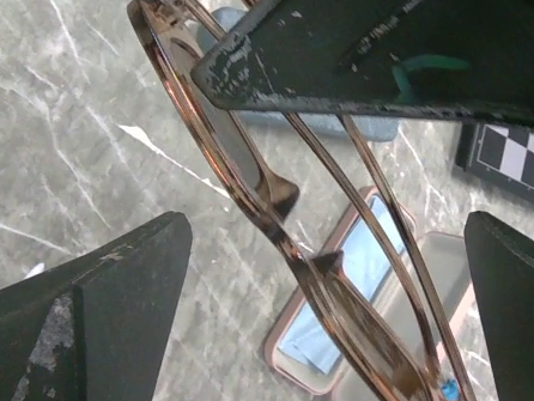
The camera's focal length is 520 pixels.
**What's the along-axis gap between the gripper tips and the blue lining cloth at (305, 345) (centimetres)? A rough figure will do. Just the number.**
7

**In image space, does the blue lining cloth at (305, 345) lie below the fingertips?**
yep

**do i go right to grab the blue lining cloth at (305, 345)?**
nope

